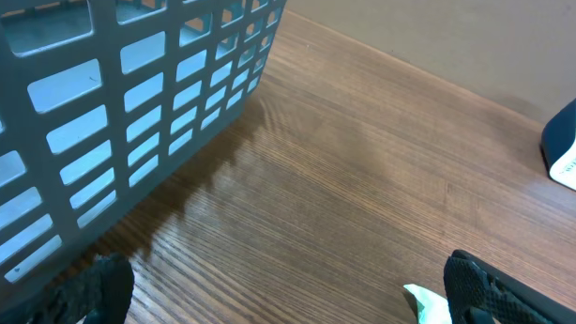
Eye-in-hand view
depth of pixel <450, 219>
31.6 centimeters
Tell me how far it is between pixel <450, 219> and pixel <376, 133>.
13.3 centimeters
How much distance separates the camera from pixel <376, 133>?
38.8 centimeters
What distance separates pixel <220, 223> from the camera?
25.1 centimeters
